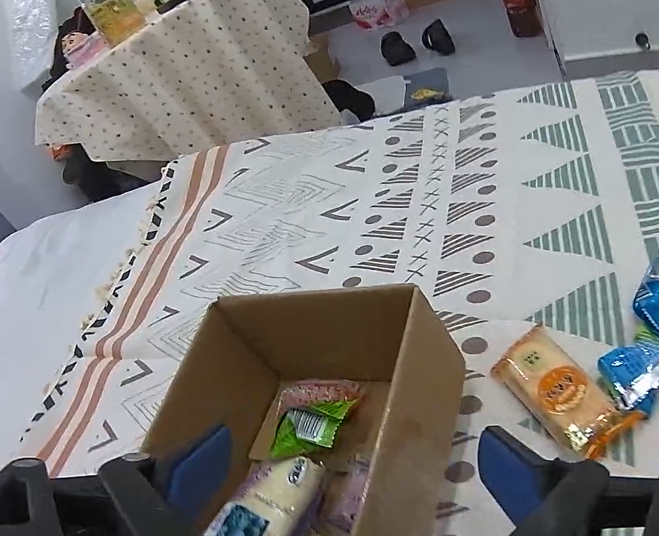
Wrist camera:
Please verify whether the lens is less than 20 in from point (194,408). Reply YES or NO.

YES

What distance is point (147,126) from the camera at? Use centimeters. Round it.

86 cm

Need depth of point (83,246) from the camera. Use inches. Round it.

33 in

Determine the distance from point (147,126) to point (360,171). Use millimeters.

484 mm

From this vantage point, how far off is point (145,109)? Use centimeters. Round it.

82 cm

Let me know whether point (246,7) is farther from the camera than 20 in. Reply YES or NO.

YES

